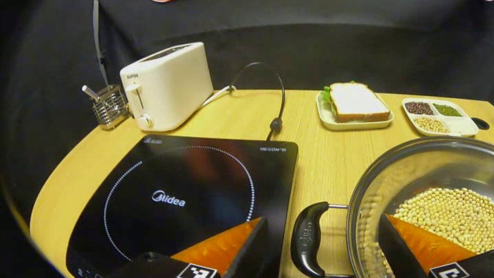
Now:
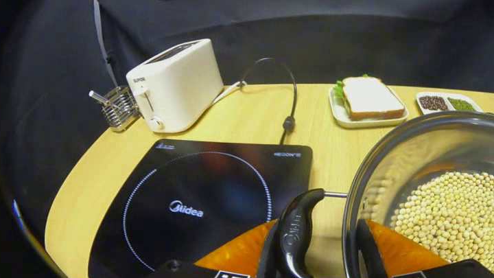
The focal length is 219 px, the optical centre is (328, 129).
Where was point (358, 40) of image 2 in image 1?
[346, 49]
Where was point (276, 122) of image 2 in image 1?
[263, 124]
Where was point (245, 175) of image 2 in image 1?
[231, 168]
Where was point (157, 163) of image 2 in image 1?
[143, 155]
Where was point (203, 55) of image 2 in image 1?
[195, 58]
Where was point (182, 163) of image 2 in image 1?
[169, 156]
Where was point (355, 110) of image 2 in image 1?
[341, 112]
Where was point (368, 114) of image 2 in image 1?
[353, 116]
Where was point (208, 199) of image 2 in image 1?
[192, 190]
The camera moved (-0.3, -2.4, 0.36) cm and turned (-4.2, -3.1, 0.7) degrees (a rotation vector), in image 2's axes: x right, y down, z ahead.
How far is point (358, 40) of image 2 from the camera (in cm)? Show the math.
Match in image 1: (346, 49)
Lens distortion: too large to triangulate
Depth ≈ 54.2 cm
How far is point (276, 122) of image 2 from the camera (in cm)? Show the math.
Match in image 1: (263, 124)
Lens distortion: small
With the camera's turn undone = (263, 124) rotated by (4.2, 3.1, -0.7) degrees = (275, 109)
Parallax in y = 109 - 122 = -13 px
Pixels from centre = 109 - 129 = -20 px
Depth = (focal length × move down - pixels from centre × move ahead) / parallax = (219 × (-2.4) - (-20) × 0.36) / (-13) = (-525.6 - (-7.2)) / (-13) = -518.4 / (-13) = 39.9 cm
